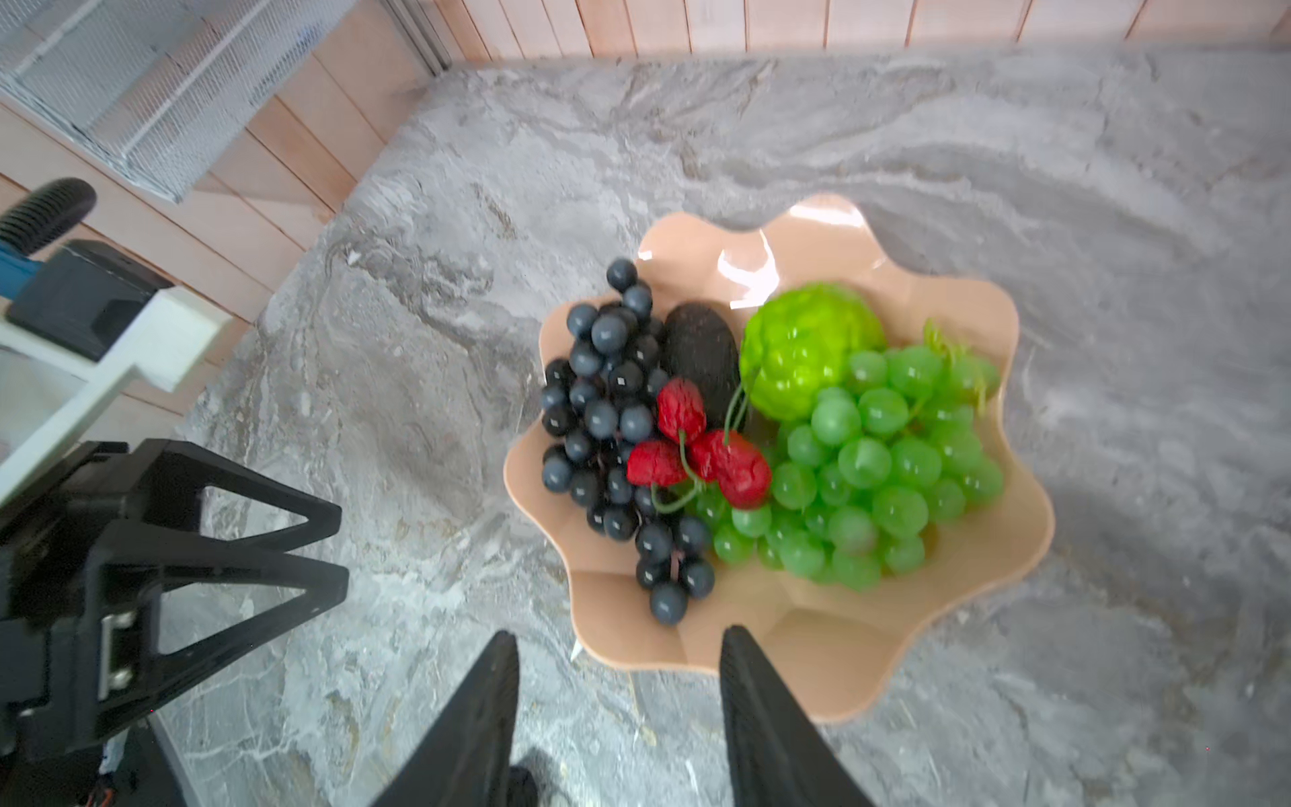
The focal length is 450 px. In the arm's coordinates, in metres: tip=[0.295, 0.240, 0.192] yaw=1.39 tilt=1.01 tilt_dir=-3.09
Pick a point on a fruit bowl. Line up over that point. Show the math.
Fruit bowl: at (831, 634)
Spot straight below the gripper: (711, 656)
Error right in the picture ≈ 0.051 m
Error up in the picture ≈ 0.007 m
Picture right, in the arm's axes = (cos(yaw), sin(yaw)) = (cos(1.39), sin(1.39)) = (0.180, 0.984)
Picture up, in the arm's axes = (-sin(yaw), cos(yaw)) = (-0.984, 0.180)
Move = error right · picture right + error up · picture up = 0.051 · (0.180, 0.984) + 0.007 · (-0.984, 0.180) = (0.002, 0.051) m
Target = tip + move = (0.295, 0.240) + (0.002, 0.051) = (0.297, 0.291) m
Length of the move = √(0.002² + 0.051²) = 0.051 m
Already lined up (within 0.02 m)? 0.051 ≥ 0.02, so no
